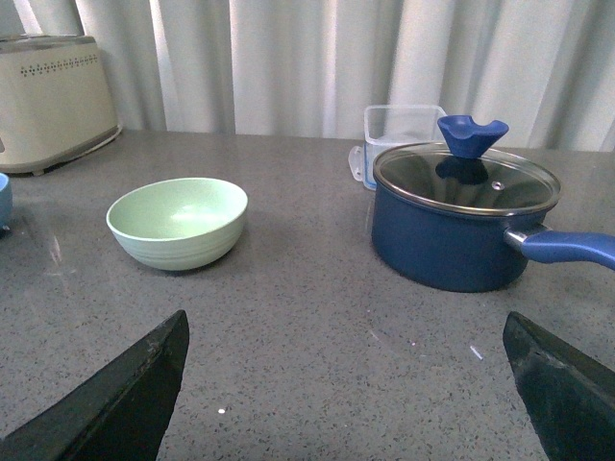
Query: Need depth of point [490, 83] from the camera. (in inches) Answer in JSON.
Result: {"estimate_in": 26.7}
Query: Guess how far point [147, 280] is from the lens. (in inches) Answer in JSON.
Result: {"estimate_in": 14.6}
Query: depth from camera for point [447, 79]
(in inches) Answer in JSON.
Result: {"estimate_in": 27.4}
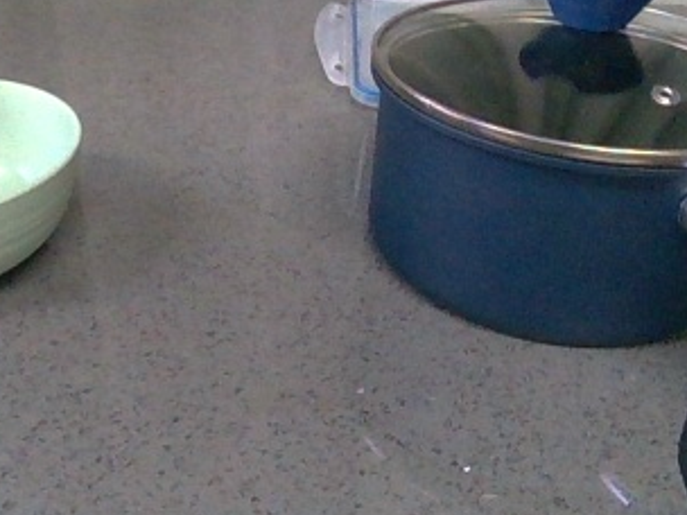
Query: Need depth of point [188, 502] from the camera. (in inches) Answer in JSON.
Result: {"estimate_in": 11.4}
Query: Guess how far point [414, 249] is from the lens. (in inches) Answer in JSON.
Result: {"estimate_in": 15.1}
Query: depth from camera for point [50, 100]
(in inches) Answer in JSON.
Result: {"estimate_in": 15.8}
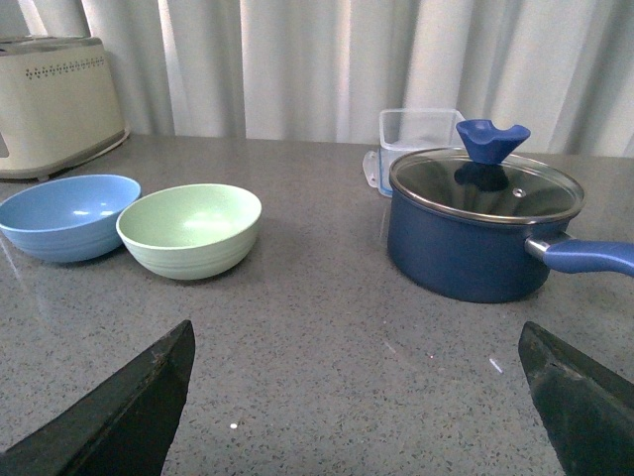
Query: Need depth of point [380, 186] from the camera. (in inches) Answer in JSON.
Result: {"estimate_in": 22.2}
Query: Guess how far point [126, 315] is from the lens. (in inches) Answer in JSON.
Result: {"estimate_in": 13.3}
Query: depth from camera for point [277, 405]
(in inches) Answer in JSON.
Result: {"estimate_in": 10.3}
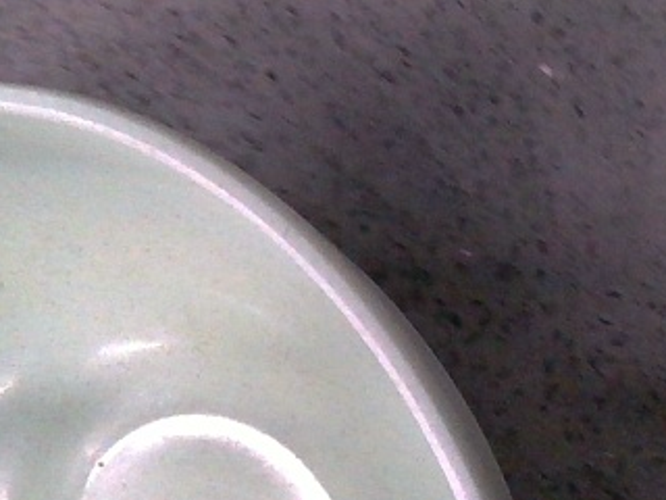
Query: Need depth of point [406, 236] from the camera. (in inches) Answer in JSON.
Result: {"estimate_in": 6.4}
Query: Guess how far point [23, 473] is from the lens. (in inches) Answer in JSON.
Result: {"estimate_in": 5.9}
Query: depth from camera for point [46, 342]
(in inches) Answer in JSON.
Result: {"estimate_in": 5.6}
